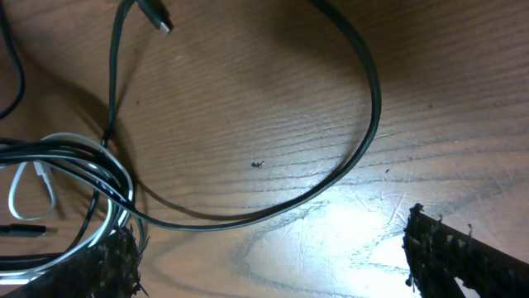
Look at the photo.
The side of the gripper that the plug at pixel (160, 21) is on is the left.
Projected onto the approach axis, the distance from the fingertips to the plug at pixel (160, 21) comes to 14 centimeters.
